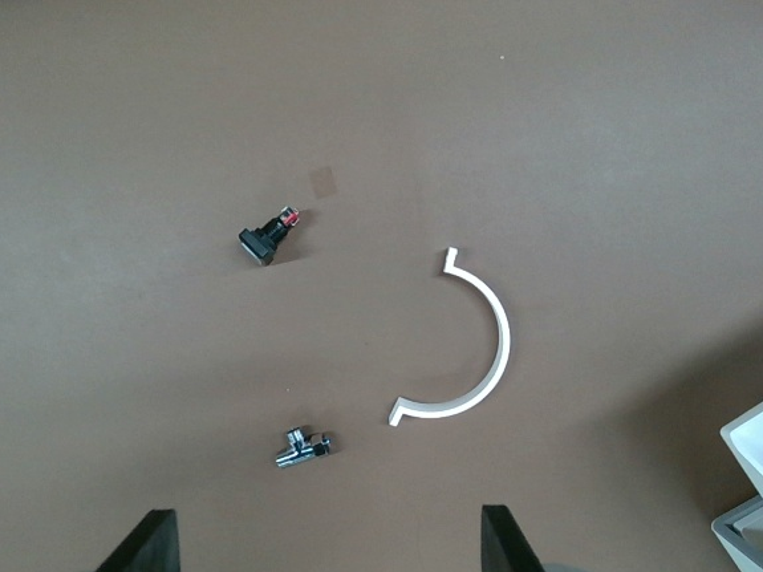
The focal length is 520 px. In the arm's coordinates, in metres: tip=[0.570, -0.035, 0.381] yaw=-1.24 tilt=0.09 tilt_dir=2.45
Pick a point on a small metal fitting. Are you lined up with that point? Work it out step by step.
Small metal fitting: at (303, 450)
Going straight down, the gripper lands at: (383, 334)
Error right in the image: about -0.085 m
Error up in the image: about -0.122 m
Image right, in the arm's axes = (cos(yaw), sin(yaw)) = (cos(-1.24), sin(-1.24)) = (0.325, -0.946)
Image up, in the arm's axes = (-sin(yaw), cos(yaw)) = (0.946, 0.325)
Move = error right * image right + error up * image up = -0.085 * (0.325, -0.946) + (-0.122) * (0.946, 0.325) = (-0.143, 0.041) m
Goal = tip + move = (0.570, -0.035) + (-0.143, 0.041) = (0.427, 0.006) m
Distance to move = sqrt((-0.143)^2 + 0.041^2) = 0.149 m
Lined up (within 0.02 m)? 0.149 >= 0.02, so no
